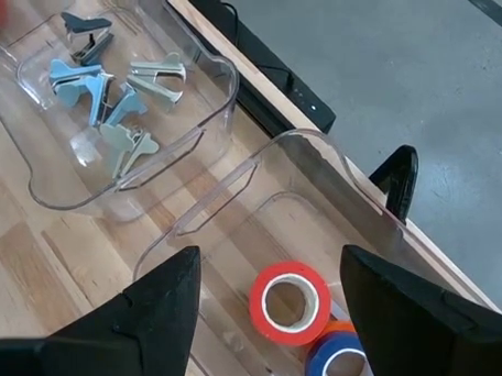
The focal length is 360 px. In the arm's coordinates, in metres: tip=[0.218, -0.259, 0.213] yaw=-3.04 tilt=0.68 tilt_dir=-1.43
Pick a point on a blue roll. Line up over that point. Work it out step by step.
Blue roll: at (344, 372)
Spot straight below the gripper: (263, 292)
Offset right in the picture: about 0.064 m
Offset up in the picture: about -0.061 m
Picture right, in the arm's axes = (cos(yaw), sin(yaw)) = (cos(-3.04), sin(-3.04)) = (-0.995, -0.101)
Picture up, in the arm's axes = (-sin(yaw), cos(yaw)) = (0.101, -0.995)
Move = offset right * picture right + offset up * picture up = 0.064 * (-0.995, -0.101) + (-0.061) * (0.101, -0.995) = (-0.070, 0.054) m
Target = tip + move = (0.218, -0.259) + (-0.070, 0.054) = (0.148, -0.205) m
Distance to move = sqrt((-0.070)^2 + 0.054^2) = 0.088 m
Lined up before the move (within 0.02 m)? 0.088 >= 0.02, so no
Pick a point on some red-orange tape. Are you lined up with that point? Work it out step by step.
Red-orange tape: at (290, 302)
Spot straight below the gripper: (263, 292)
Offset right in the picture: about 0.023 m
Offset up in the picture: about -0.006 m
Picture right, in the arm's axes = (cos(yaw), sin(yaw)) = (cos(-3.04), sin(-3.04)) = (-0.995, -0.101)
Picture up, in the arm's axes = (-sin(yaw), cos(yaw)) = (0.101, -0.995)
Move = offset right * picture right + offset up * picture up = 0.023 * (-0.995, -0.101) + (-0.006) * (0.101, -0.995) = (-0.023, 0.004) m
Target = tip + move = (0.218, -0.259) + (-0.023, 0.004) = (0.195, -0.255) m
Distance to move = sqrt((-0.023)^2 + 0.004^2) = 0.023 m
Lined up (within 0.02 m)? 0.023 >= 0.02, so no
